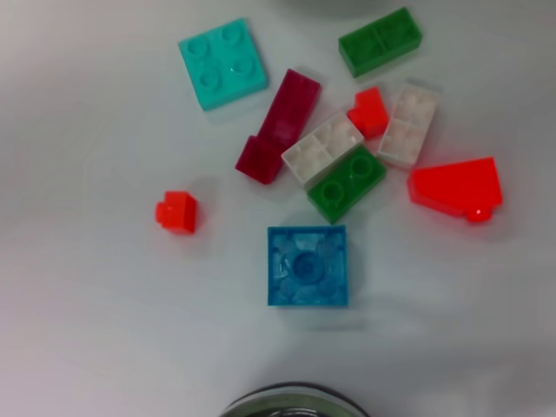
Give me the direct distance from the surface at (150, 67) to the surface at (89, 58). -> About 30 millimetres.
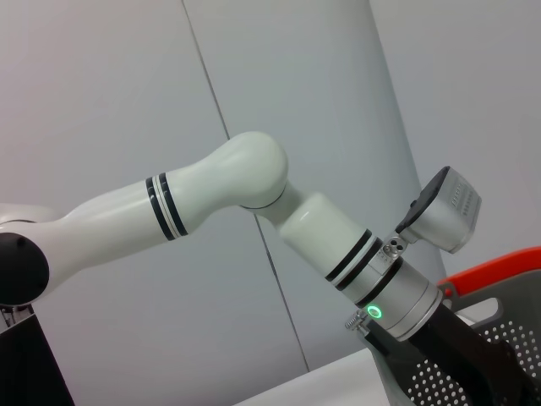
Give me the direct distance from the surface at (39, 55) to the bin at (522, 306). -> About 782 millimetres.
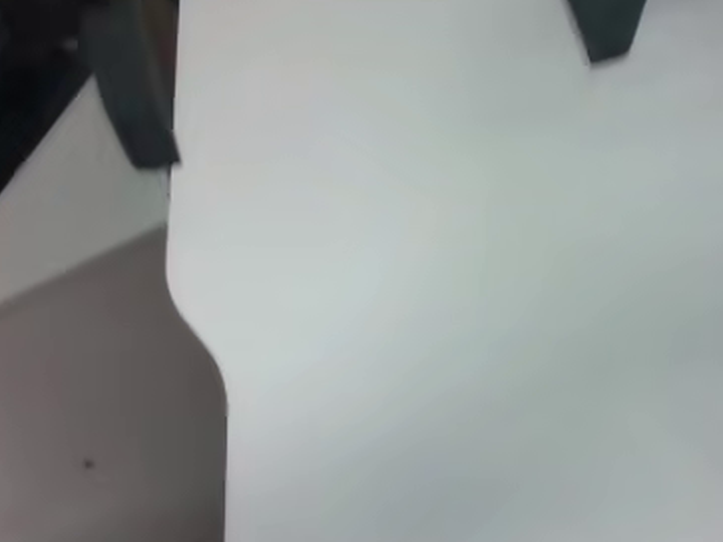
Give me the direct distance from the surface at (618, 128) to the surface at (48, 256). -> About 449 millimetres.
